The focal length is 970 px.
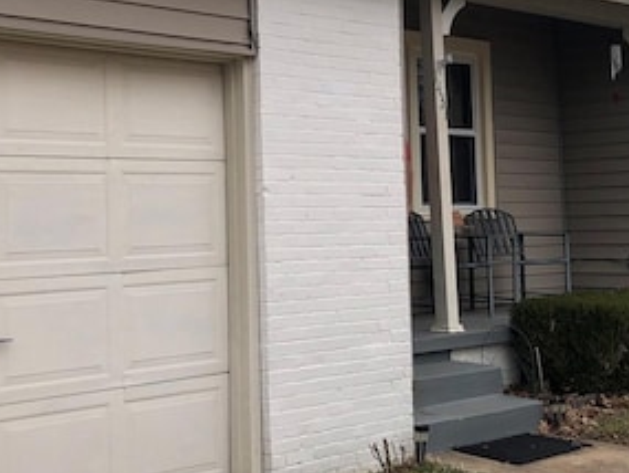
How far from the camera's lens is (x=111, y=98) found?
15.1 ft

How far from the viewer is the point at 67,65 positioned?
14.6ft

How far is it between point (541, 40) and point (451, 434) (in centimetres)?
447

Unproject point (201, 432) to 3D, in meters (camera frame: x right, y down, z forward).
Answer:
(-0.57, 0.99, 4.93)

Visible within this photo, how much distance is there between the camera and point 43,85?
436 centimetres

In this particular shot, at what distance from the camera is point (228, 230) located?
5.06m

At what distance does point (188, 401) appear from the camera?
4.88 m

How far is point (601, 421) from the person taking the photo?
6.56 m

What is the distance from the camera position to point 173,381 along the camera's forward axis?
4.83m

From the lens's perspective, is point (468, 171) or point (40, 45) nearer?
point (40, 45)

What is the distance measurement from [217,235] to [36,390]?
1245mm

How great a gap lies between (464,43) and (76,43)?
183 inches

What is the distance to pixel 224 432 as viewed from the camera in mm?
5018

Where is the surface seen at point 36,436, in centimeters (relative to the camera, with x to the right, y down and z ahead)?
(-125, 89, 431)

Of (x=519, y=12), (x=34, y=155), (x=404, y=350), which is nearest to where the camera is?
(x=34, y=155)

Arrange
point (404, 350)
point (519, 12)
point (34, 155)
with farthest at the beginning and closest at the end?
1. point (519, 12)
2. point (404, 350)
3. point (34, 155)

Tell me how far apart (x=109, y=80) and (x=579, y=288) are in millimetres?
5632

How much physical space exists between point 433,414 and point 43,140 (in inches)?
117

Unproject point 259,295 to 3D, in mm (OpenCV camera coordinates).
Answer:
(-287, 297, 4973)

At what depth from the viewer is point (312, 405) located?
16.9ft

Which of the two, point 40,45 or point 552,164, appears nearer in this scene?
point 40,45

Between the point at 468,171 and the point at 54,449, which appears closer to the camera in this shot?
the point at 54,449

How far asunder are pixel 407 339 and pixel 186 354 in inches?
55.2
